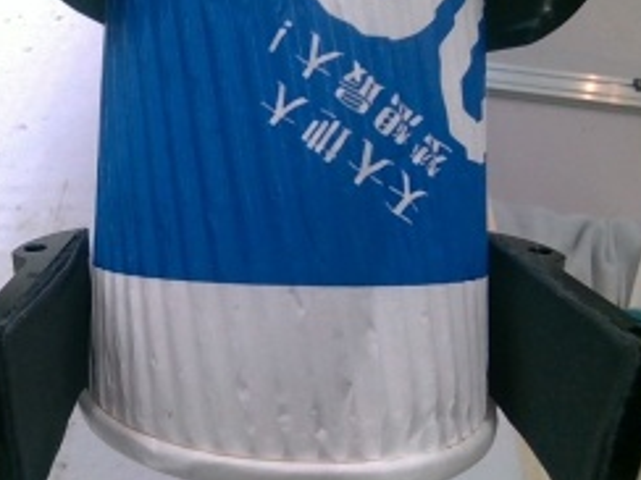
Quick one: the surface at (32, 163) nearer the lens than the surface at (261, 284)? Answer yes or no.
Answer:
no
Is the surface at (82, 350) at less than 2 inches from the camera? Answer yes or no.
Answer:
no
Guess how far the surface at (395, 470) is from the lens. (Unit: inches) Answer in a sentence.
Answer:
That's 2.9 inches.
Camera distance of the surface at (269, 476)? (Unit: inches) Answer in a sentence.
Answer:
The depth is 2.7 inches.
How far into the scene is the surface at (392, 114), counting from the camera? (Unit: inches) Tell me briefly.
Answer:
Estimated at 2.8 inches.
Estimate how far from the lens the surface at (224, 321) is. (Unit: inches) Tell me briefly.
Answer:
2.7 inches, roughly.
